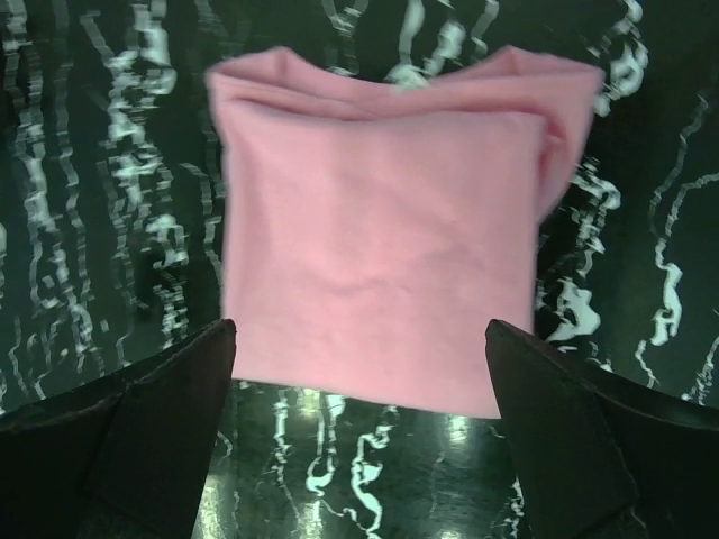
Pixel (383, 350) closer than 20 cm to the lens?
No

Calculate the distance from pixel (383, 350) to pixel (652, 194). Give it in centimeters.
19.2 cm

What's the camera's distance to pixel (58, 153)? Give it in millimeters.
370 mm

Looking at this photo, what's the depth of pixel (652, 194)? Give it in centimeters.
26.4 cm

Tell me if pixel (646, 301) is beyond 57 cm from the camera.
No

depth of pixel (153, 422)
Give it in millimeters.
92 mm

